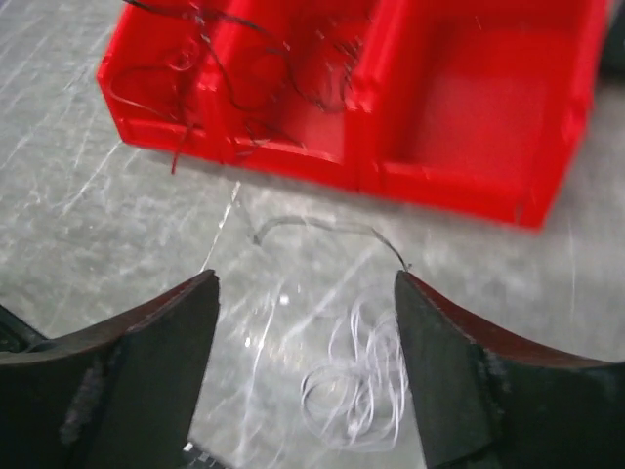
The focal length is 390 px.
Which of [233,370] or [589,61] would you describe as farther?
[233,370]

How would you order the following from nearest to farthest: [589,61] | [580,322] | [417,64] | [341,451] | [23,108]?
1. [589,61]
2. [580,322]
3. [341,451]
4. [417,64]
5. [23,108]

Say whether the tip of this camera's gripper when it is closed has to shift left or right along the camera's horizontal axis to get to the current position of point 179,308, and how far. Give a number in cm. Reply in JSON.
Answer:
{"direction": "left", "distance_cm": 3.4}

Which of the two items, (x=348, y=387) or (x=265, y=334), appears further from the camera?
(x=265, y=334)

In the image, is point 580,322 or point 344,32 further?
point 344,32

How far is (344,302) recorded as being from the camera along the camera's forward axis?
0.292 meters

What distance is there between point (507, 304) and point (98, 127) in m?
0.439

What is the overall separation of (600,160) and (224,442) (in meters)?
0.342

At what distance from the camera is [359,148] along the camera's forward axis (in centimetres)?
25.2

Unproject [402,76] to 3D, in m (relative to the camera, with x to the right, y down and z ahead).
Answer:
(0.057, -0.108, 0.264)

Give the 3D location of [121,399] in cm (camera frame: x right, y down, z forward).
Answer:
(-4.1, 3.4, 7.8)

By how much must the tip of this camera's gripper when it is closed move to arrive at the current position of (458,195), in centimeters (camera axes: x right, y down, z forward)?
(9.4, -4.2, 9.6)

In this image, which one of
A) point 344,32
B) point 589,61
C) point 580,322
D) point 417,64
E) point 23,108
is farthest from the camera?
point 23,108

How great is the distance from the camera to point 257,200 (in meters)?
0.336

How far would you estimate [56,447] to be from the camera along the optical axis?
0.063m

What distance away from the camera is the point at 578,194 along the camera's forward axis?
0.842 feet

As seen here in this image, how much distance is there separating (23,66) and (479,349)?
0.634 meters

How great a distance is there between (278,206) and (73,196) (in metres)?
0.247

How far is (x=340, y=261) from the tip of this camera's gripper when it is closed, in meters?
0.153

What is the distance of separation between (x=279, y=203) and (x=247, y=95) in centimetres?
9.2

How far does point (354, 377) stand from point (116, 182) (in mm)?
307

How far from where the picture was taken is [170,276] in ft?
1.144

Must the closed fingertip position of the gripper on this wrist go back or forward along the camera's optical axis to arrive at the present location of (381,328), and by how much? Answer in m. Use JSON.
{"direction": "forward", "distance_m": 0.130}

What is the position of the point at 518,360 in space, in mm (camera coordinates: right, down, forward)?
(34, 22, 66)

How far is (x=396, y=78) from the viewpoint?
254 mm

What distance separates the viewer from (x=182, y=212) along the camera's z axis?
0.360 meters

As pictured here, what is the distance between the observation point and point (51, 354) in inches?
2.71
